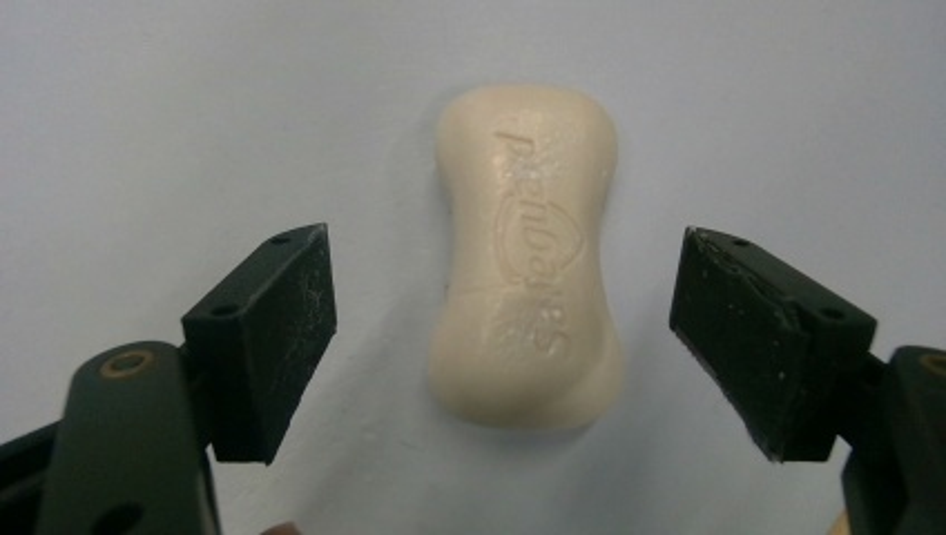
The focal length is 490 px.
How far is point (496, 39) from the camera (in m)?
0.163
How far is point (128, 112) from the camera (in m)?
0.154
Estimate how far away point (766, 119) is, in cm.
16.2
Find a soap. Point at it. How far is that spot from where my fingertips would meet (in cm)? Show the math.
Where the fingertips would meet: at (494, 246), depth ≈ 10.8 cm
Soap: at (527, 357), depth ≈ 11.6 cm
Forward = object depth - fingertip depth = 11.6 - 10.8 = 0.8 cm
Right of the fingertips ≈ 0.8 cm
Down from the fingertips ≈ 2.6 cm
Total distance = √(forward² + right² + down²) = √(0.8² + 0.8² + 2.6²) = 2.8 cm
